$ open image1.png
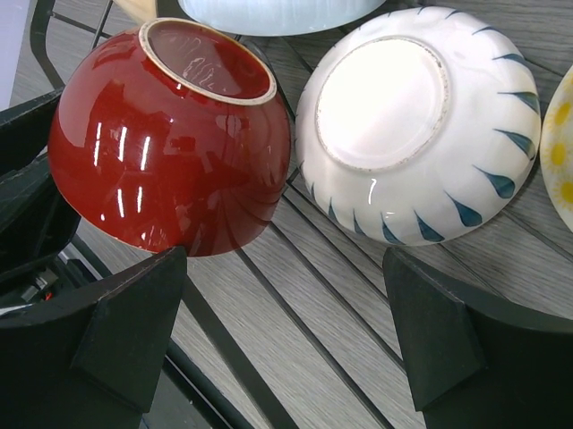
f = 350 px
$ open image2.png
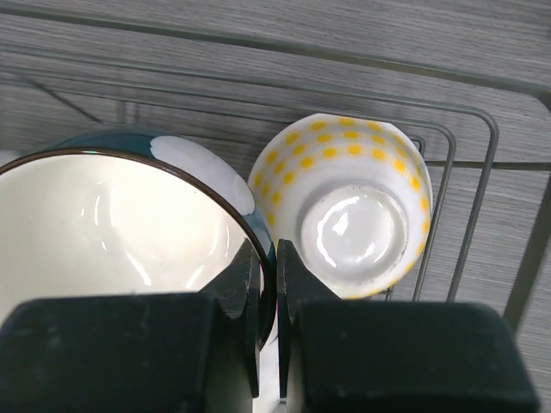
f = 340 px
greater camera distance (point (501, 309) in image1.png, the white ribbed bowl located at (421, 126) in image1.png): the white ribbed bowl located at (421, 126) in image1.png
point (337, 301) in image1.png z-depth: 224 mm
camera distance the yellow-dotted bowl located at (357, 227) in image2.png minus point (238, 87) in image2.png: -57 mm
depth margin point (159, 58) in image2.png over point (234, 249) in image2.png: 67 mm
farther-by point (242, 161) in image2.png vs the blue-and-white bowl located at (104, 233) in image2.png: 82 mm
